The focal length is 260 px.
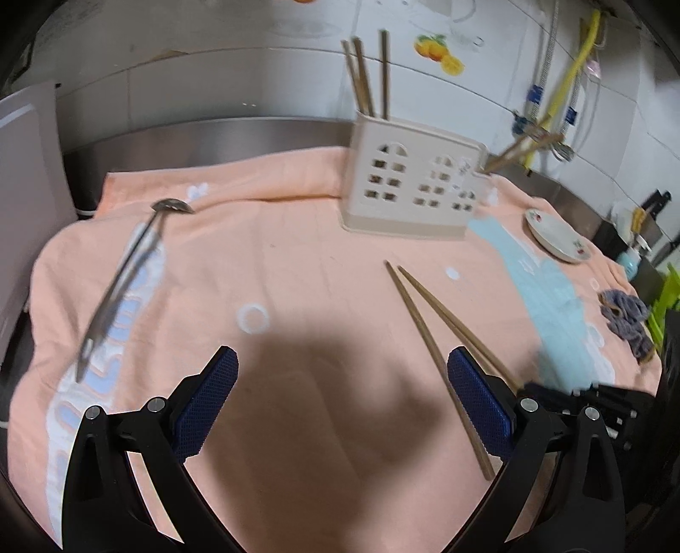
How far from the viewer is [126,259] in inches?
7.51

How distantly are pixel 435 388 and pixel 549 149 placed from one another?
625 millimetres

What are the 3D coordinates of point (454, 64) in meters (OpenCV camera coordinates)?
(0.187, -0.348, 0.298)

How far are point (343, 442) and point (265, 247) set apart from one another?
201mm

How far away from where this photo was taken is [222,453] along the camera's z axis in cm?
12.0

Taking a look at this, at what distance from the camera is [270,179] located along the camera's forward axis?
0.32 m

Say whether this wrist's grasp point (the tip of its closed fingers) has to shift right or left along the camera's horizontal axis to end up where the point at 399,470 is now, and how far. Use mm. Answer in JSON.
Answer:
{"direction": "right", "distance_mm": 37}

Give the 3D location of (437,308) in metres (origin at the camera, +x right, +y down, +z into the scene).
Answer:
(0.093, 0.032, 0.245)

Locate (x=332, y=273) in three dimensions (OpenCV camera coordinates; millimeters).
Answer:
(-9, -2, 256)

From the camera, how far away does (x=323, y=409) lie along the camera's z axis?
15.7cm

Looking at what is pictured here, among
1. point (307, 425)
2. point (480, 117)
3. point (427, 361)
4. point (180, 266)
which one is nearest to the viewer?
point (307, 425)

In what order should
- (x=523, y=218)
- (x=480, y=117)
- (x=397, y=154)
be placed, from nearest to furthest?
(x=397, y=154) < (x=480, y=117) < (x=523, y=218)

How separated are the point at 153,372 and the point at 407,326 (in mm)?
211

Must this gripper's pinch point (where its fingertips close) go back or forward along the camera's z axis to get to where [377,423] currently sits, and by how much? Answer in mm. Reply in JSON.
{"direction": "forward", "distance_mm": 25}

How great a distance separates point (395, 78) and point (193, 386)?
432 millimetres

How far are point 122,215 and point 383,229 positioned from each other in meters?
0.33

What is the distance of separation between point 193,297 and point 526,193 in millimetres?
679

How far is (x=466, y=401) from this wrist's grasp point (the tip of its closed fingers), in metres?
0.07

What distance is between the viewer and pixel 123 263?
19.4 centimetres

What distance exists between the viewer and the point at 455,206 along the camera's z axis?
316mm

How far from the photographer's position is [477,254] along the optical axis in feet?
1.11

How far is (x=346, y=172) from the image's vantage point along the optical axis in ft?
1.01

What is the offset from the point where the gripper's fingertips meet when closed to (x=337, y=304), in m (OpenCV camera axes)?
(-0.004, -0.009, 0.097)

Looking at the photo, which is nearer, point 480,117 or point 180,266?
point 180,266

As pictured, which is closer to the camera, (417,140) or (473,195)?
(417,140)

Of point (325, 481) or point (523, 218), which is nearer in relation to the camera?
point (325, 481)

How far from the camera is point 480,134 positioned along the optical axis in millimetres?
401
